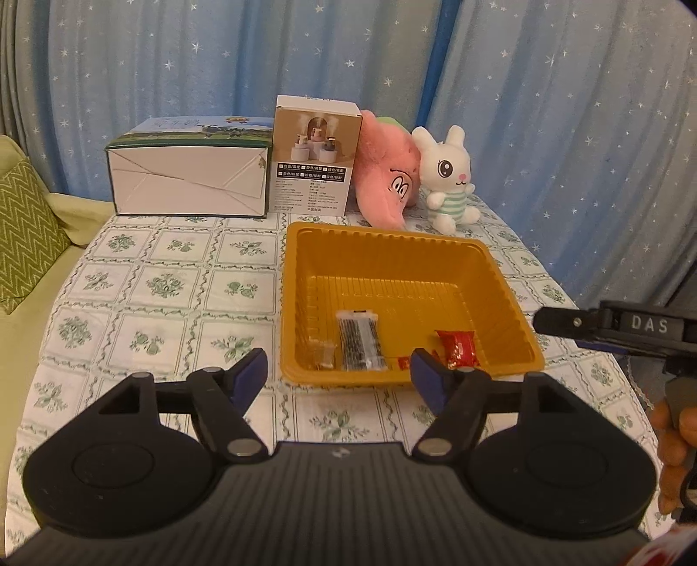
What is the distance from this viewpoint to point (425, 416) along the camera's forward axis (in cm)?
29.1

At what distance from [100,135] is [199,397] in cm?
110.2

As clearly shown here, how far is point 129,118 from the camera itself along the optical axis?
2.337 feet

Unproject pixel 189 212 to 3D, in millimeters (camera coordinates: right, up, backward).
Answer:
(-241, 100, -475)

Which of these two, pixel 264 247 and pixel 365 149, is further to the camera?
pixel 365 149

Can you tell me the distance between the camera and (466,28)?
0.494 meters

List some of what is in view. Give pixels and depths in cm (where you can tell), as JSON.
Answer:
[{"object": "small red candy", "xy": [404, 362]}, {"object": "red wrapped snack", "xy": [458, 347], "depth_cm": 33.0}, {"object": "white-and-green carton", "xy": [187, 179], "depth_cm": 44.0}, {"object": "white bunny plush", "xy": [449, 174], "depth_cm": 49.9}, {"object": "pink plush", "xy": [388, 174], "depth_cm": 52.0}, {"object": "small clear wrapper", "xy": [325, 352]}]

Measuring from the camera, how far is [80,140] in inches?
29.70

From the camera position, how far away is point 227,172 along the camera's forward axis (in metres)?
0.447

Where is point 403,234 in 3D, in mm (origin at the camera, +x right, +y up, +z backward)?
(79, 52, -403)

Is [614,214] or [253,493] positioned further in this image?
[614,214]

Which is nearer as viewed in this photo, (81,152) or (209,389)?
(209,389)

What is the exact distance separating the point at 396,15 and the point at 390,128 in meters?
0.270

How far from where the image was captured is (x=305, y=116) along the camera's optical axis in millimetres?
433

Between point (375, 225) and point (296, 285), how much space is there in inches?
8.94

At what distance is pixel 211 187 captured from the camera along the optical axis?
457mm

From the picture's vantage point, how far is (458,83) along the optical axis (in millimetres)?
580

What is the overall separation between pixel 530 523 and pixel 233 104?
87.7cm
